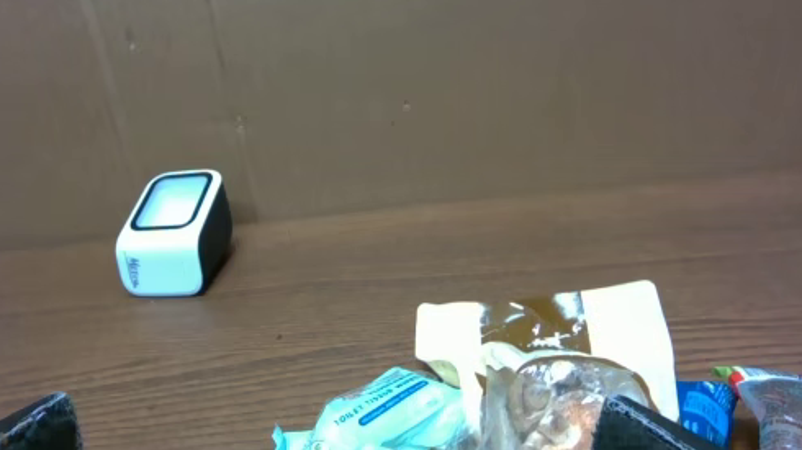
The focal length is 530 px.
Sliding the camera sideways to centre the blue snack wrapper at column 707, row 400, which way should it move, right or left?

Right.

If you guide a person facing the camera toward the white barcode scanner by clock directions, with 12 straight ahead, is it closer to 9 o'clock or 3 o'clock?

3 o'clock.

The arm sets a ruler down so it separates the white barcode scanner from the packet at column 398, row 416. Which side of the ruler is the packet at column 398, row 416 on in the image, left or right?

Right.

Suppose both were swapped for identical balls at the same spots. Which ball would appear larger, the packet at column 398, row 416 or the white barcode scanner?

The packet.

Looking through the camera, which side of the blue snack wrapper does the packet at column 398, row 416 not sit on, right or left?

Right.

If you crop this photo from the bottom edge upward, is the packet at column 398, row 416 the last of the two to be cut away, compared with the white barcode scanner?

No.

